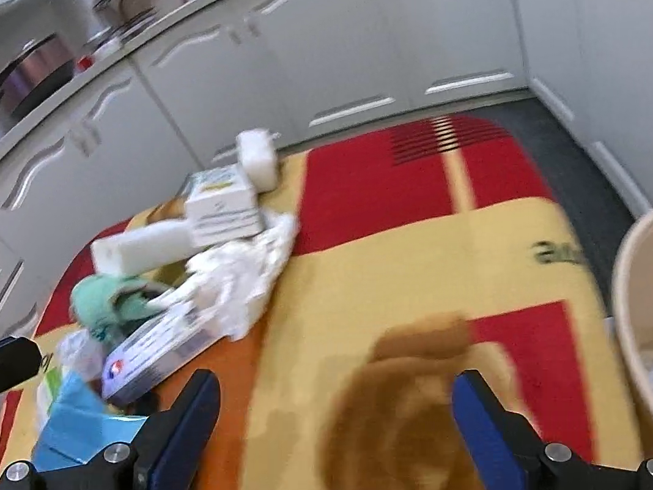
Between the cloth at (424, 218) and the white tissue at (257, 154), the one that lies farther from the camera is the white tissue.
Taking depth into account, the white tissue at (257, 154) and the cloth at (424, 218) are one hundred sixty-nine millimetres apart.
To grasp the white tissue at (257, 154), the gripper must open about thirty-five millimetres.
